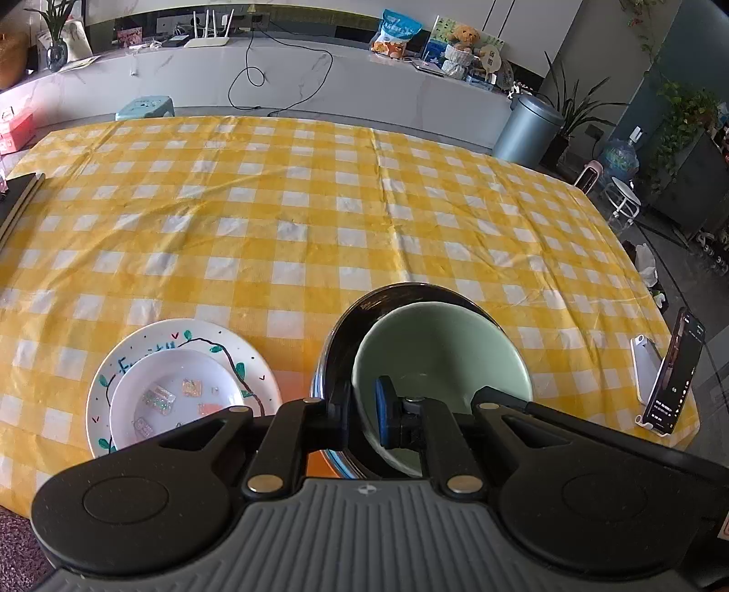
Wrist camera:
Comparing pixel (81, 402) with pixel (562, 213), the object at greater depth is pixel (562, 213).
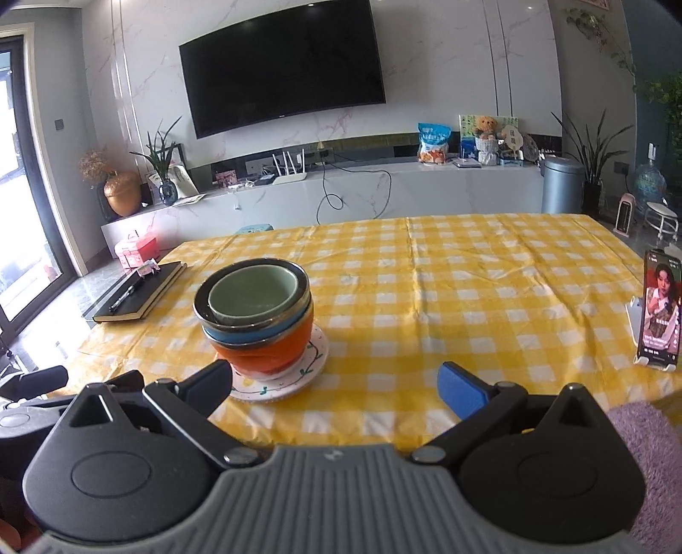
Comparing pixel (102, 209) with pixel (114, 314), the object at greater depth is pixel (102, 209).
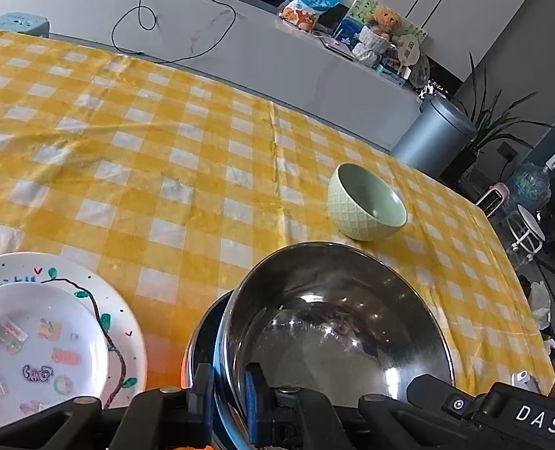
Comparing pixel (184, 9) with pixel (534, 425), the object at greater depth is pixel (184, 9).
